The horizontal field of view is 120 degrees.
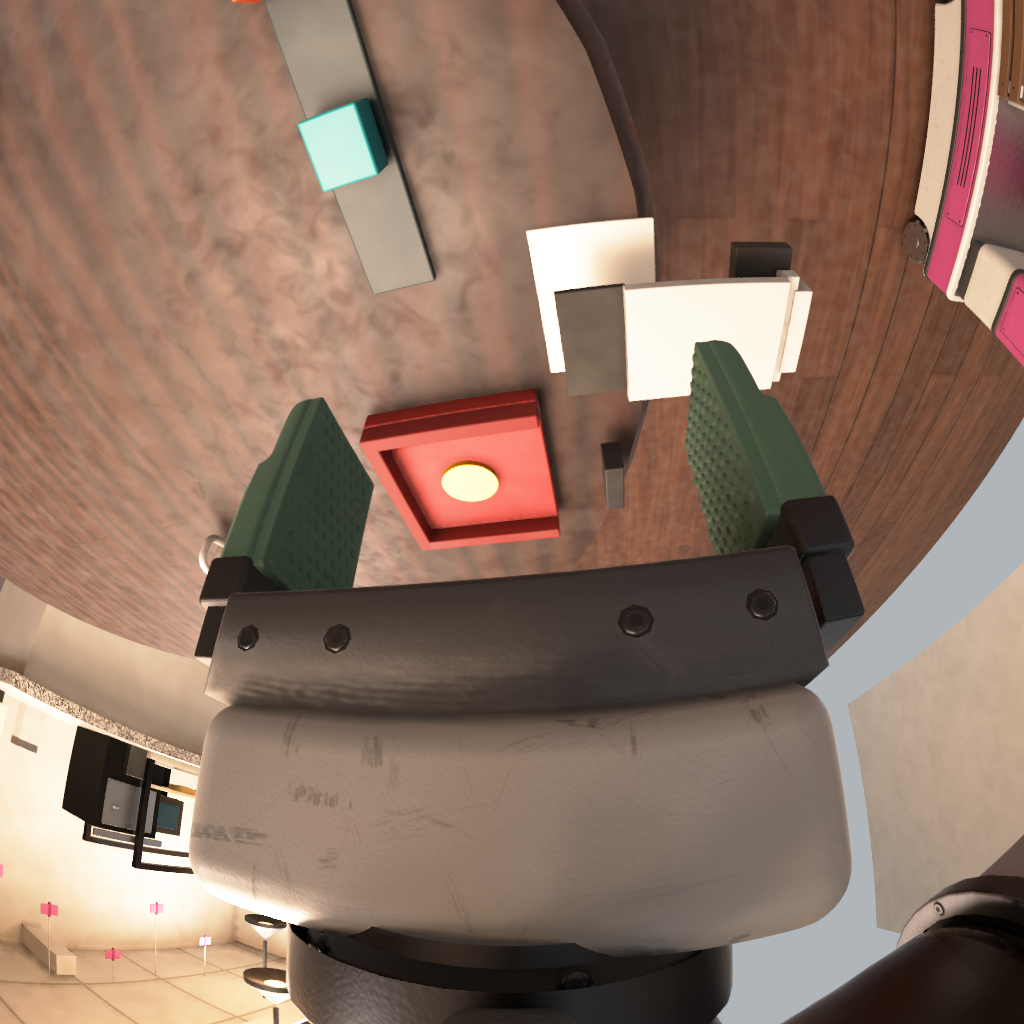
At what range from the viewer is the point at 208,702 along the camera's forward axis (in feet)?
7.920

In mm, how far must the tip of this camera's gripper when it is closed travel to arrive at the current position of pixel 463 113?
248

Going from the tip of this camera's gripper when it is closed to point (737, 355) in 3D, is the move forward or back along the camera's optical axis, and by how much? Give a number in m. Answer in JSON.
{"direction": "back", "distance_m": 0.028}

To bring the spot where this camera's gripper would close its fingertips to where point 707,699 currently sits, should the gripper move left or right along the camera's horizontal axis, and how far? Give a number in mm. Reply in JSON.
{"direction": "right", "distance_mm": 25}

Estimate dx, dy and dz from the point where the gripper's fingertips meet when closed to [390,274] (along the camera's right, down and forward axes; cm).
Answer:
(-8.8, -14.7, 19.1)

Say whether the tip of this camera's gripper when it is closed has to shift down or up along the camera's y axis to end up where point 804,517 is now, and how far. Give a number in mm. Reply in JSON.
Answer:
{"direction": "down", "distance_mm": 26}

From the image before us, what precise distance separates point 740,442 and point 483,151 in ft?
0.926

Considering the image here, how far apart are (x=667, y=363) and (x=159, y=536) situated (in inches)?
28.46

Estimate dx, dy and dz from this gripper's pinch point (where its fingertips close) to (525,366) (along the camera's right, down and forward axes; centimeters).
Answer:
(1.1, -9.7, 27.1)

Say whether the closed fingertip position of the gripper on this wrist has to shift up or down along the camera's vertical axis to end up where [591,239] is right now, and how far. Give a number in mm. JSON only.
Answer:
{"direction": "up", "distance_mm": 166}

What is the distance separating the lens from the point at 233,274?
313 millimetres

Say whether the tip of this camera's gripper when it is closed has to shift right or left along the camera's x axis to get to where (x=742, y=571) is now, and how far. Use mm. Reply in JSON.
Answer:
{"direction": "right", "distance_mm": 32}

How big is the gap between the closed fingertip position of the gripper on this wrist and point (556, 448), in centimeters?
35.5

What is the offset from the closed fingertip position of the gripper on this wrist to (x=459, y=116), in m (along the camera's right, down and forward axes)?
(-0.033, -0.221, 0.106)

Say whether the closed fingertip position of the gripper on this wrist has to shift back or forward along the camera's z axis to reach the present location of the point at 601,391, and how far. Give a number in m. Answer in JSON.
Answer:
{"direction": "forward", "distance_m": 0.212}

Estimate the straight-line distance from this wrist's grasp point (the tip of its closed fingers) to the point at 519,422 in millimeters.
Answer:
276

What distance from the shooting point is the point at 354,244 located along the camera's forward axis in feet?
0.978

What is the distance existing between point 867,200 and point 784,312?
1088 millimetres

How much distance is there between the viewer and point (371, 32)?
0.183 metres

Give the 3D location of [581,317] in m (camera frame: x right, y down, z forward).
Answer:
(0.044, -0.123, 0.292)
